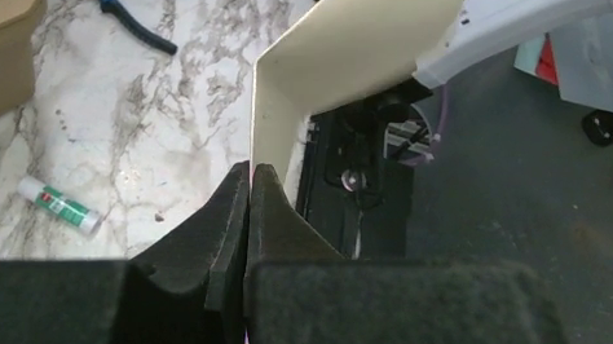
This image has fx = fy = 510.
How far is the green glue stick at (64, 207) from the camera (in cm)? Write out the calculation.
Physical span ≈ 8.4 cm
Edges: (20, 182), (98, 226)
Span in the image = √((98 − 20)² + (226 − 182)²) = 90 px
Distance = focal length × physical span ÷ span in the image = 510 × 8.4 ÷ 90 = 47.6 cm
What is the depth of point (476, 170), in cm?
67.0
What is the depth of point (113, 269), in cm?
3.6
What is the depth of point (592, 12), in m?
0.43
